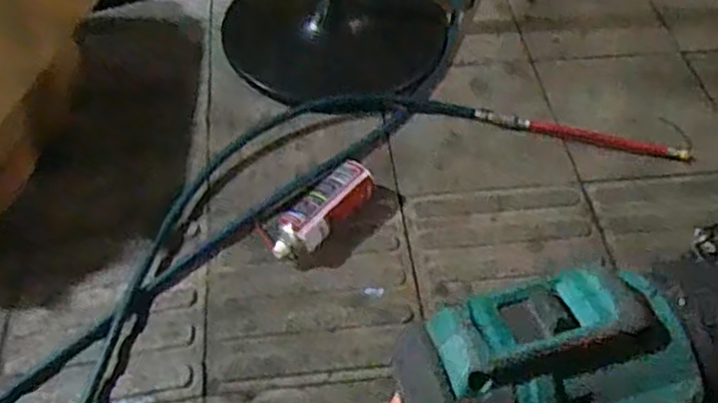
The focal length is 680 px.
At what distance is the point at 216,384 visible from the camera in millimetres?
872

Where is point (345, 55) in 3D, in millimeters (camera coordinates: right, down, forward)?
(-24, -264, 1232)

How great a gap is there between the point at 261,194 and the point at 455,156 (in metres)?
0.33

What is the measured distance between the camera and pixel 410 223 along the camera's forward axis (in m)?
1.03

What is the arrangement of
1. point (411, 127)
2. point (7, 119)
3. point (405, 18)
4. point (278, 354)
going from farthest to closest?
1. point (405, 18)
2. point (411, 127)
3. point (7, 119)
4. point (278, 354)

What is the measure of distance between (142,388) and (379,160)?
0.49m

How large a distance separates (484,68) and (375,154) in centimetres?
29.8

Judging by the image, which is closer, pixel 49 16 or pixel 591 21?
pixel 49 16

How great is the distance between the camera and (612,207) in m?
1.06

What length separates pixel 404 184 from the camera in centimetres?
107.4

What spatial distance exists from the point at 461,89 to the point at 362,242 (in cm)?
38.1

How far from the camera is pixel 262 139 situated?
1.09 meters

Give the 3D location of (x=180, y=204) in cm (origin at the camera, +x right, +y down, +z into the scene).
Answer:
(-26.9, 0.4, 102.3)

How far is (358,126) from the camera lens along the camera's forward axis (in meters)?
1.14

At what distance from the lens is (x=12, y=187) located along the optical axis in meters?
1.06

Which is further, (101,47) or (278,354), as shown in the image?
(101,47)

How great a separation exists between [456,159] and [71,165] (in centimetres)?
65.4

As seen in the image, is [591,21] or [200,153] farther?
[591,21]

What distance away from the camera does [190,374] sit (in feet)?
2.89

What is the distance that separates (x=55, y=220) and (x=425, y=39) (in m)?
0.73

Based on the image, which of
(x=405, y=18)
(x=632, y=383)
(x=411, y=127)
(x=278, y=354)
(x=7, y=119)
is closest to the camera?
(x=632, y=383)

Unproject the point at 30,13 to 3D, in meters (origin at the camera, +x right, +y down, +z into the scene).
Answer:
(-0.499, -0.286, 1.036)

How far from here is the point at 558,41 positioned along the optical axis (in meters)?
1.27
